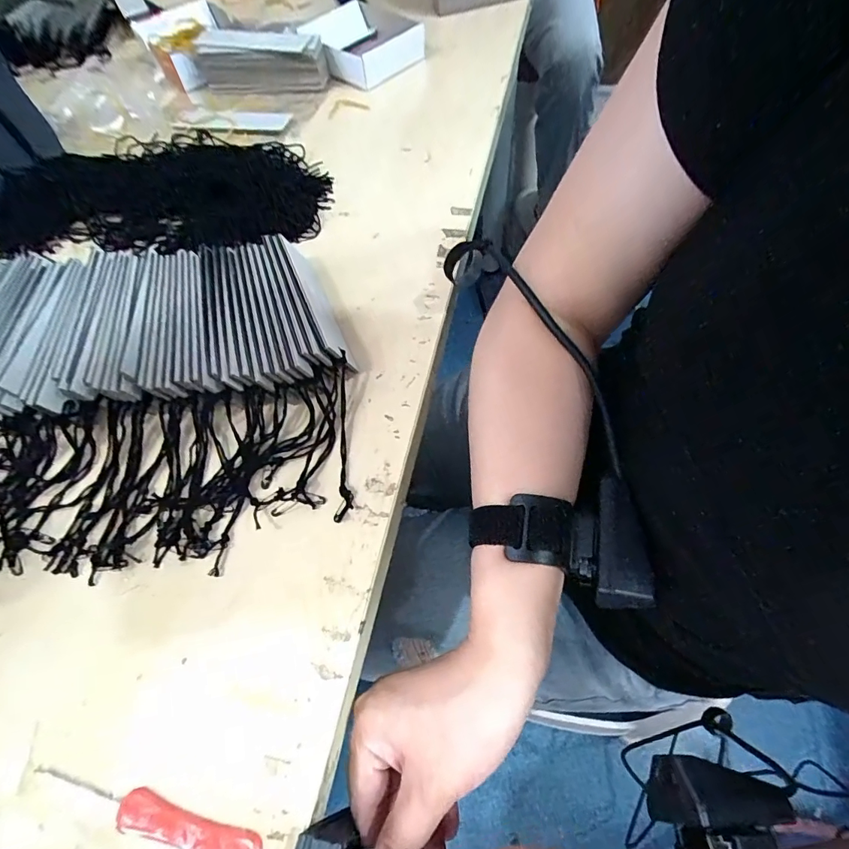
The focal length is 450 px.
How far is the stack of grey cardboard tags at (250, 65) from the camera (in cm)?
48.4
